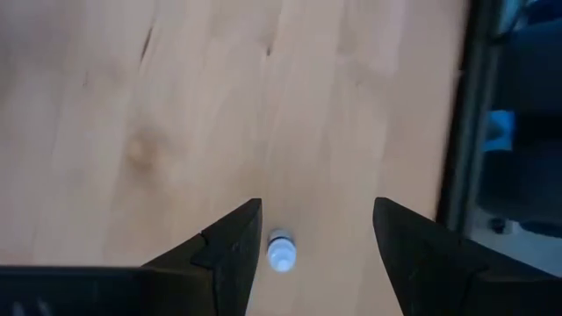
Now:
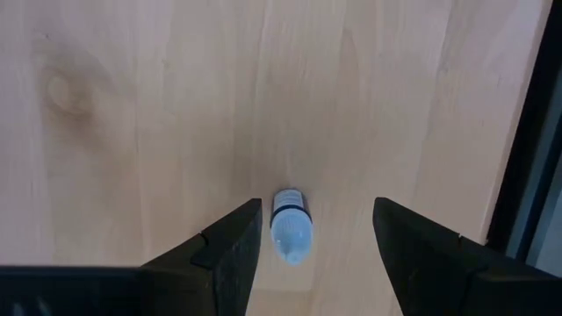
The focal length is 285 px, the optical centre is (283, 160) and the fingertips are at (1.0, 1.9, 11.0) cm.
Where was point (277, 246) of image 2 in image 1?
[271, 264]
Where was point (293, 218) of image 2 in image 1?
[283, 245]
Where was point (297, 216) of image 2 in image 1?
[285, 244]
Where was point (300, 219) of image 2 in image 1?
[287, 246]
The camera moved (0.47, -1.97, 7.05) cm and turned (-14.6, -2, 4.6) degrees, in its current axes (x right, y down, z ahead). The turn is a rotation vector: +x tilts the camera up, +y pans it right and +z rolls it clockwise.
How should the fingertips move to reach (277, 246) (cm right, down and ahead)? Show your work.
Same point in image 1: (271, 264)
Lens distortion: small
Corrected for the turn = (271, 264) rotated by (14.6, 2, -4.6) degrees = (286, 187)
Shift in y = 187 − 246 = -59 px
Pixels from centre = 187 − 160 = 27 px
Depth = (focal length × move down − pixels from centre × move ahead) ÷ shift = (285 × (-1.97) − 27 × 7.05) ÷ (-59) = (-561.45 − 190.35) ÷ (-59) = -751.8 ÷ (-59) = 12.7 cm
Right of the camera = (x − centre x) × depth ÷ focal length = (277 − 283) × 12.7 ÷ 285 = -0.3 cm
Down from the camera = (y − centre y) × depth ÷ focal length = (246 − 160) × 12.7 ÷ 285 = 3.8 cm
Offset = (right, down, depth) − fingertips = (-0.3, 3.8, 12.7) − (1.0, 1.9, 11.0) = (-1.3, 1.9, 1.7) cm
If I closed now, would that point be between the fingertips? no
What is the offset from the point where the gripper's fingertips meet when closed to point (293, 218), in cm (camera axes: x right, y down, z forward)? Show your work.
Same point in image 1: (283, 245)
Lens distortion: small
Corrected for the turn = (283, 245) rotated by (14.6, 2, -4.6) degrees = (296, 169)
Shift in y = 169 − 218 = -49 px
Pixels from centre = 169 − 160 = 9 px
Depth = (focal length × move down − pixels from centre × move ahead) ÷ shift = (285 × (-1.97) − 9 × 7.05) ÷ (-49) = (-561.45 − 63.45) ÷ (-49) = -624.9 ÷ (-49) = 12.8 cm
Right of the camera = (x − centre x) × depth ÷ focal length = (293 − 283) × 12.8 ÷ 285 = 0.4 cm
Down from the camera = (y − centre y) × depth ÷ focal length = (218 − 160) × 12.8 ÷ 285 = 2.6 cm
Offset = (right, down, depth) − fingertips = (0.4, 2.6, 12.8) − (1.0, 1.9, 11.0) = (-0.6, 0.7, 1.8) cm
If I closed now, would that point be between the fingertips? maybe
